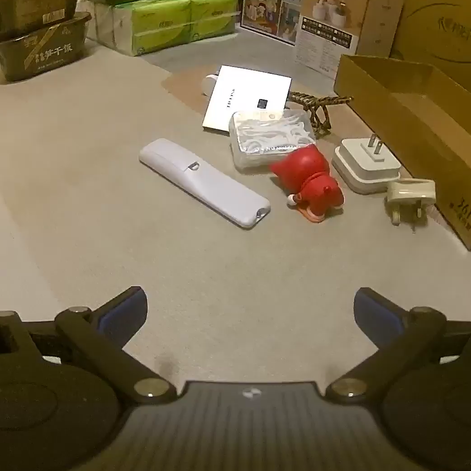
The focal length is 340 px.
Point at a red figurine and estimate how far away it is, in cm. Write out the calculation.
Pixel: (304, 171)
Edge pixels: (292, 152), (325, 216)
Size in pixels = √((325 - 292)² + (216 - 152)²) = 72 px
Physical size ≈ 6.6 cm
Distance = focal length × physical size / size in pixels = 340 × 6.6 / 72 = 31.2 cm
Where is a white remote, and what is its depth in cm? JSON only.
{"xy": [165, 157], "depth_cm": 32.0}
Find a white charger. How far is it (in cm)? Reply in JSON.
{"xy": [367, 165], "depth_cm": 32.6}
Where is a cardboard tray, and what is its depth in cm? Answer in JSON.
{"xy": [459, 129], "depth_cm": 48.4}
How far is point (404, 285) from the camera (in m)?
0.261
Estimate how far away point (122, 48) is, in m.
0.550
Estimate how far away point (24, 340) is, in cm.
6.7
